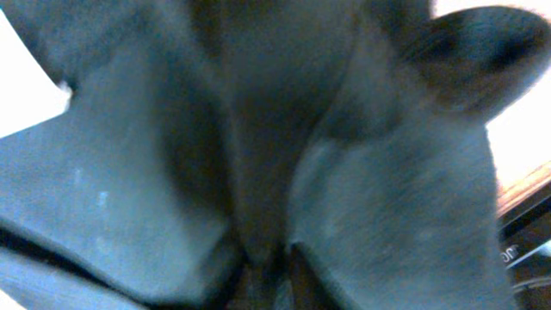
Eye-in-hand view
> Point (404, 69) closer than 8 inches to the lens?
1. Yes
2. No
1
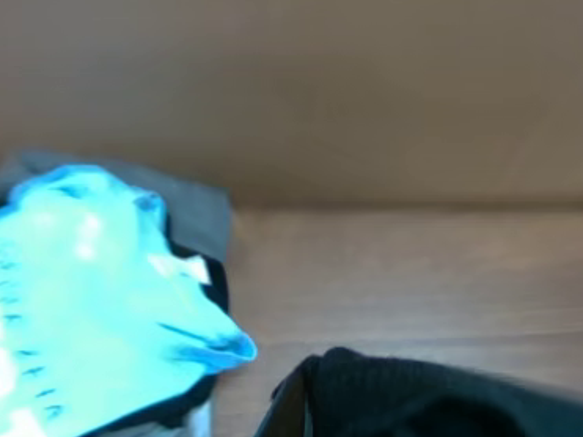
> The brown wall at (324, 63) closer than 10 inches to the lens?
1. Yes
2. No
2
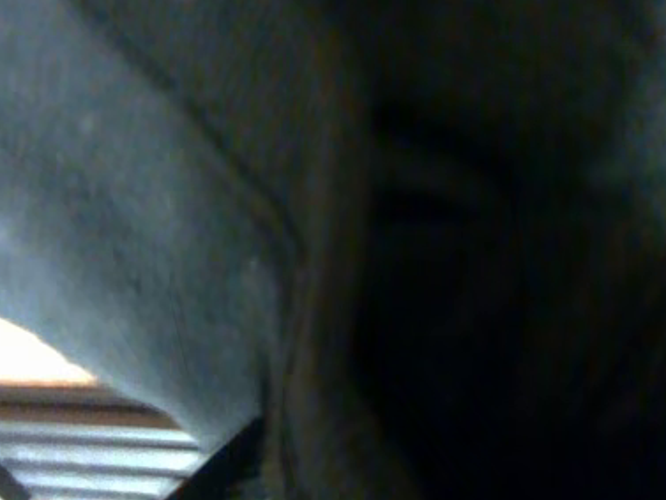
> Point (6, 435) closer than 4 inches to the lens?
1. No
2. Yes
1
